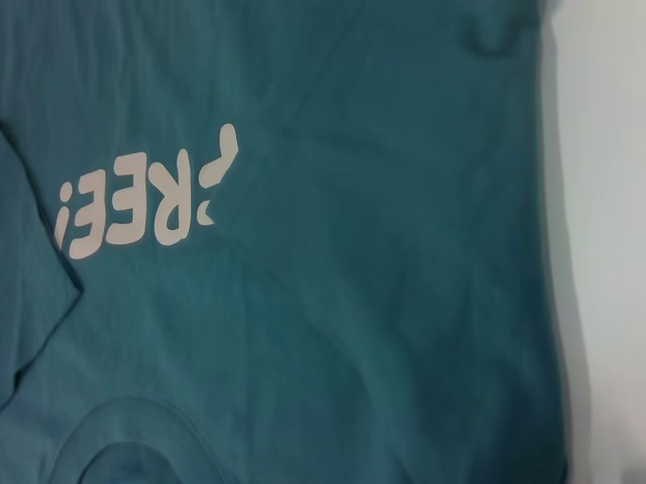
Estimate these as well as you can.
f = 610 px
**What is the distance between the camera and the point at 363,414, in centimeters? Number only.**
24.6

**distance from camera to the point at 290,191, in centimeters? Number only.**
28.1

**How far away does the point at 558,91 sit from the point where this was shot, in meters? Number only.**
0.213

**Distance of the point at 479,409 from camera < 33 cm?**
Yep.

